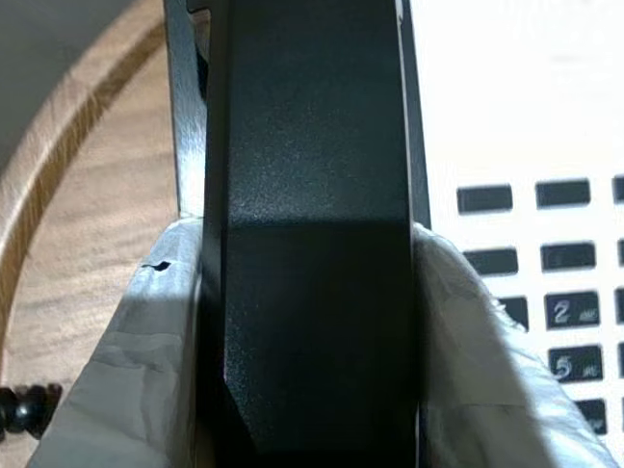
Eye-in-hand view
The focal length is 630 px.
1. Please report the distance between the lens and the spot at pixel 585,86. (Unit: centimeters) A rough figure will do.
20
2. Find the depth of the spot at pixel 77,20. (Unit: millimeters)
443
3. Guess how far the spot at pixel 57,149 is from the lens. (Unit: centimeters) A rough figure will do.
24
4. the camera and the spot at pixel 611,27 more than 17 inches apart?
No.
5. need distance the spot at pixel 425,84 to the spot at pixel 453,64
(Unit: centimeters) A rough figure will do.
1
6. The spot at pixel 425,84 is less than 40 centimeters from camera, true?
Yes.
